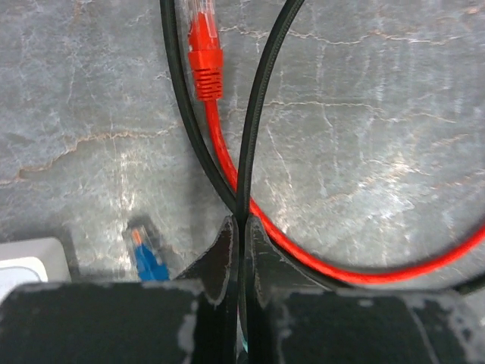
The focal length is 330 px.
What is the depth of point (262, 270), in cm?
8.7
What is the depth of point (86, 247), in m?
0.166
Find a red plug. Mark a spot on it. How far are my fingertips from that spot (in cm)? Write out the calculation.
Where the fingertips would meet: pixel (243, 224), depth ≈ 14.9 cm
Red plug: pixel (205, 52), depth ≈ 13.9 cm
Ahead = object depth - fingertip depth = 13.9 - 14.9 = -1.0 cm
Right of the fingertips ≈ -1.6 cm
Down from the fingertips ≈ -7.4 cm
Total distance = sqrt(ahead^2 + right^2 + down^2) = sqrt((-1.0)^2 + (-1.6)^2 + (-7.4)^2) = 7.6 cm
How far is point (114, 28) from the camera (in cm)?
14.3
